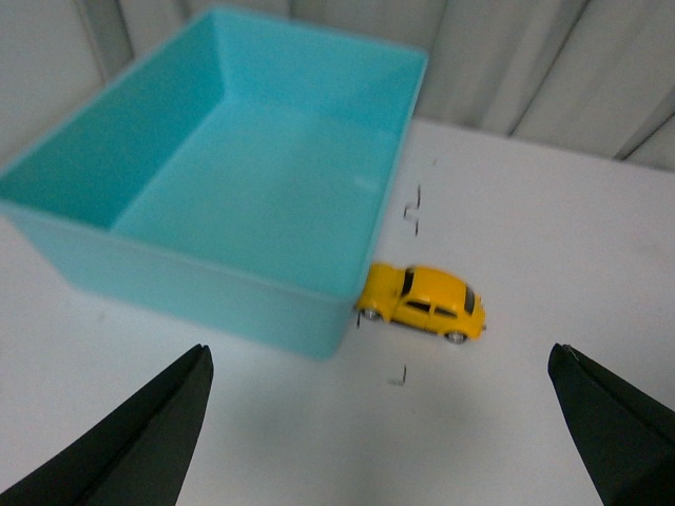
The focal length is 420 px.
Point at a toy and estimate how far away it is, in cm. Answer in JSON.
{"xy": [427, 299], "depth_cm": 31.0}
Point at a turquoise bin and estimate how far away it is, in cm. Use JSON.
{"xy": [266, 229], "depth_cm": 41.7}
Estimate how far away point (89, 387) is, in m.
0.293
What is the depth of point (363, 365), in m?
0.330
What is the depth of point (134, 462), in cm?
6.9
